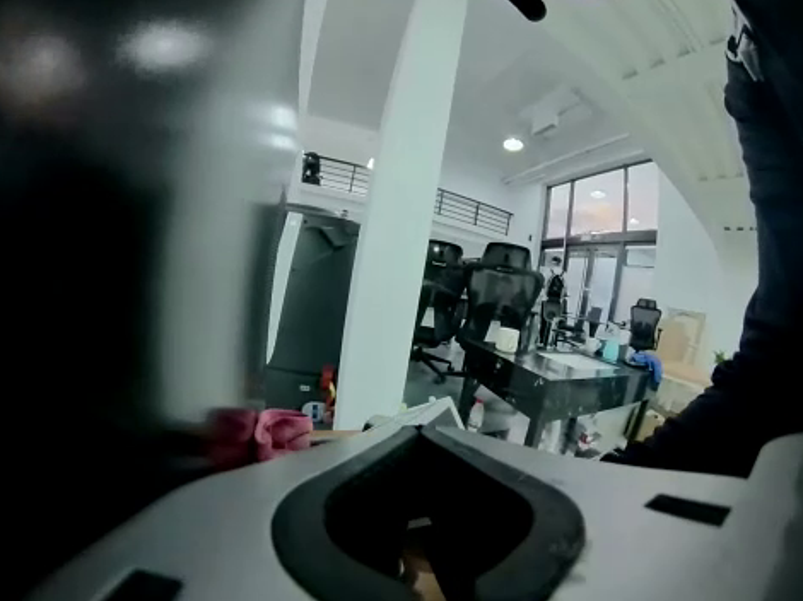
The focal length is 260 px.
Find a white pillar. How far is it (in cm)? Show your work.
Position in the image: (386, 279)
Edge pixels: (369, 200), (433, 210)
Apparent size = √((433 − 369)² + (210 − 200)²) = 65 px
True size ≈ 22.0 cm
Depth = focal length × true size ÷ apparent size = 260 × 22.0 ÷ 65 = 88.0 cm
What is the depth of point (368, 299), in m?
0.833
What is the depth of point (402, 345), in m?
0.895
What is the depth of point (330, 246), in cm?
121.1
